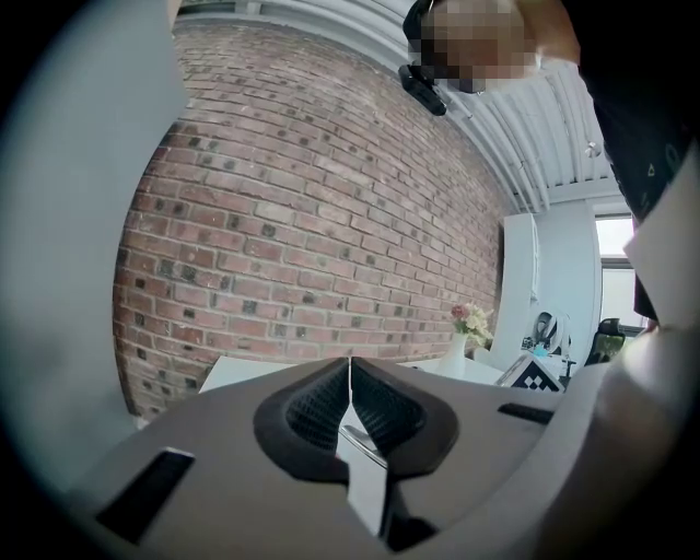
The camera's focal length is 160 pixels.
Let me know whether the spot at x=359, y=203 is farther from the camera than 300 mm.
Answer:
yes
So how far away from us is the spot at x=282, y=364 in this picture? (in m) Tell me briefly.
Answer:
The spot at x=282, y=364 lies at roughly 0.489 m from the camera.
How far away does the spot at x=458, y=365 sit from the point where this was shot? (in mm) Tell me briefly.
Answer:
The spot at x=458, y=365 has a depth from the camera of 524 mm.
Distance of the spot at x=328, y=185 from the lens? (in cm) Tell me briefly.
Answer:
From the lens, the spot at x=328, y=185 is about 55.0 cm away.
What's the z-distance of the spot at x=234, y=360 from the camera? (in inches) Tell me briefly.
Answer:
The distance between the lens and the spot at x=234, y=360 is 16.6 in.
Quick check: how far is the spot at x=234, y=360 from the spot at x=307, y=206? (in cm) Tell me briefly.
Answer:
Straight-line distance, the spot at x=234, y=360 to the spot at x=307, y=206: 55.3 cm.
